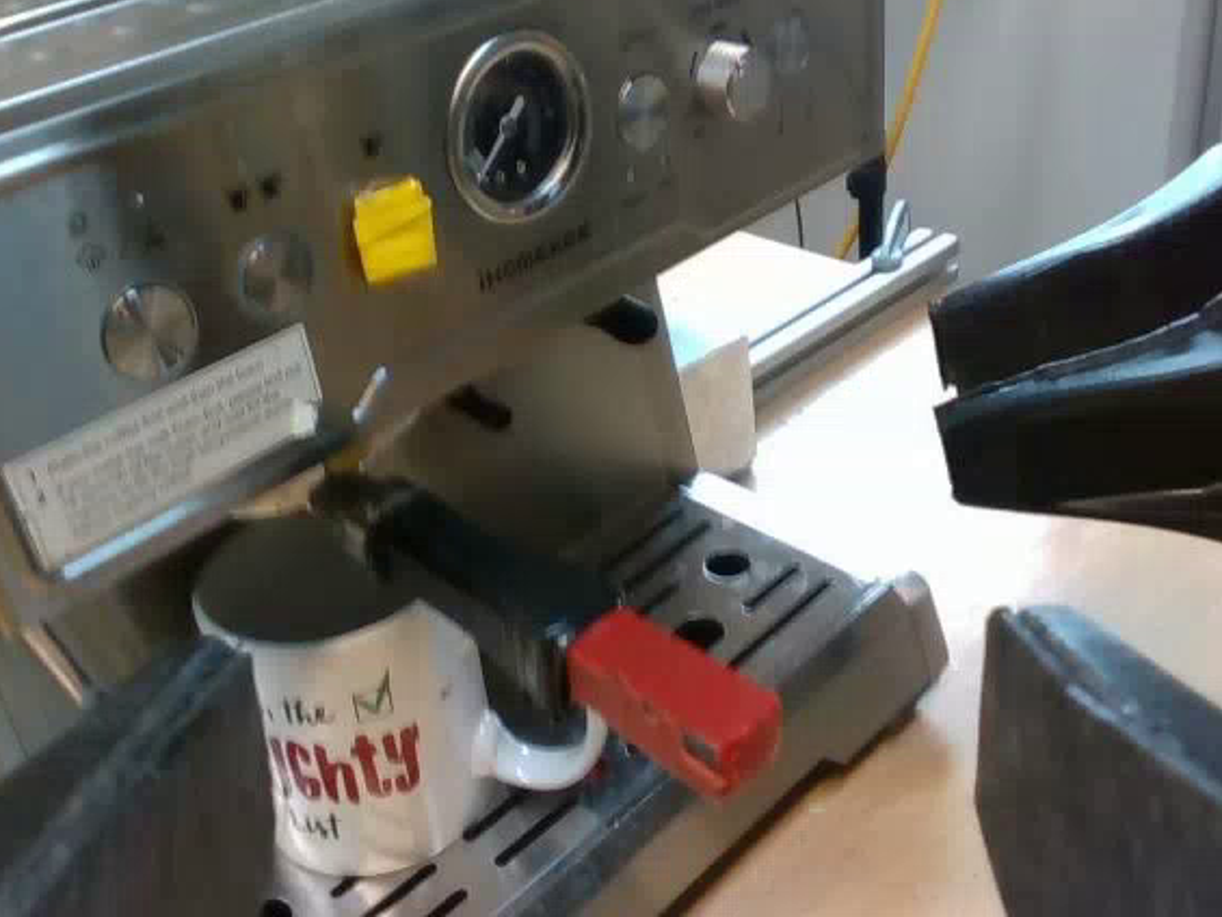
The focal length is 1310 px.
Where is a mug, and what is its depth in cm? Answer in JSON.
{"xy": [362, 745], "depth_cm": 38.7}
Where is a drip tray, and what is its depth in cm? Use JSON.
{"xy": [848, 626], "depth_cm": 48.9}
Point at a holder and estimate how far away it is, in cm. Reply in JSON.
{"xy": [502, 582], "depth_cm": 30.5}
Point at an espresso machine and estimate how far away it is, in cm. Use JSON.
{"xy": [308, 161], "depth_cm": 27.7}
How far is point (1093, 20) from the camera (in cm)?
131.5
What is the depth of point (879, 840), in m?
0.48
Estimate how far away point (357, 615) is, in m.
0.38
